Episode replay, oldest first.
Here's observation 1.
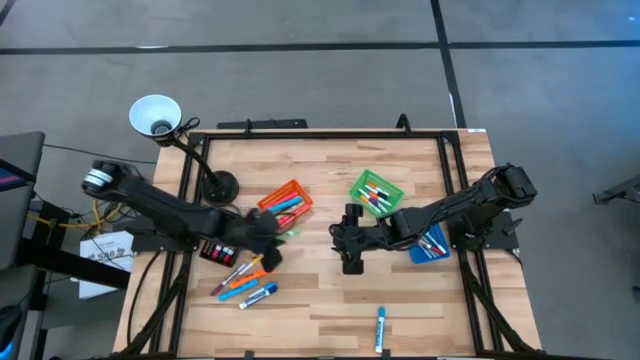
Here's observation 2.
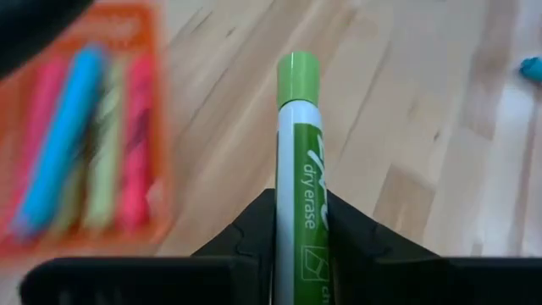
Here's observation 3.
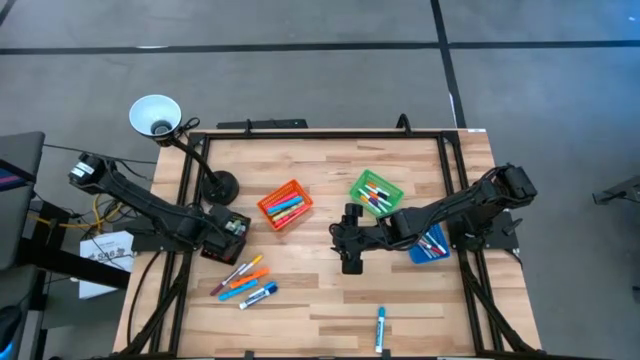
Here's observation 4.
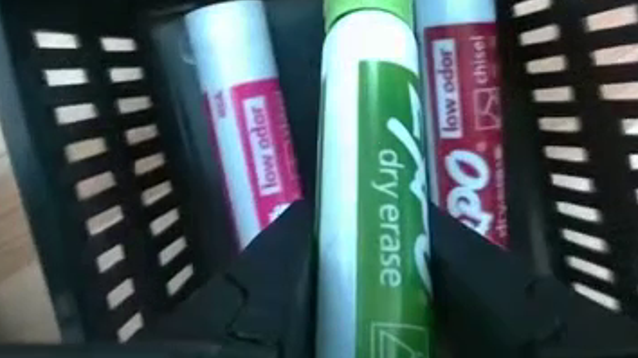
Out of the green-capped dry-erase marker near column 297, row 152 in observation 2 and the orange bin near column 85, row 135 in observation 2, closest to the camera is the green-capped dry-erase marker.
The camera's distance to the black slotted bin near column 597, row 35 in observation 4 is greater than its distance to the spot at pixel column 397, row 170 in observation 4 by 3 cm.
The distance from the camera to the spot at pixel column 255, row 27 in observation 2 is 26 cm.
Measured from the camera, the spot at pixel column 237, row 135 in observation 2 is 22 cm away.
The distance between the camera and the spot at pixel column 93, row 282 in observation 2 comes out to 4 cm.
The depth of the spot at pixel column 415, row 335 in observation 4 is 8 cm.
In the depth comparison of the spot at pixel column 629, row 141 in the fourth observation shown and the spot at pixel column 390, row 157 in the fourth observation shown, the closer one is the spot at pixel column 390, row 157 in the fourth observation shown.
